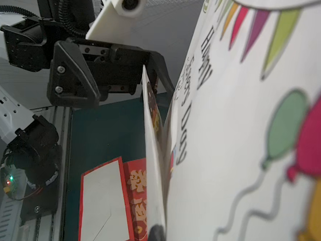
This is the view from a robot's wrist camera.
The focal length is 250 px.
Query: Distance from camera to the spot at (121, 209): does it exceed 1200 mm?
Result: Nope.
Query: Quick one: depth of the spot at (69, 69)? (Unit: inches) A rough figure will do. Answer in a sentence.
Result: The camera is separated from the spot at (69, 69) by 10 in.
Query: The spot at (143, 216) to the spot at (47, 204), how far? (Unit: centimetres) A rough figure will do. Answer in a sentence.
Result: The segment joining the spot at (143, 216) and the spot at (47, 204) has a length of 22 cm.
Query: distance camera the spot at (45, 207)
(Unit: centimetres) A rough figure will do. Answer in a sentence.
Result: The distance from the camera to the spot at (45, 207) is 54 cm.
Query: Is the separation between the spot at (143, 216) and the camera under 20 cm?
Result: Nope.
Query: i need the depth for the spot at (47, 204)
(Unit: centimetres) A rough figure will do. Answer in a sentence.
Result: The distance between the lens and the spot at (47, 204) is 54 cm.
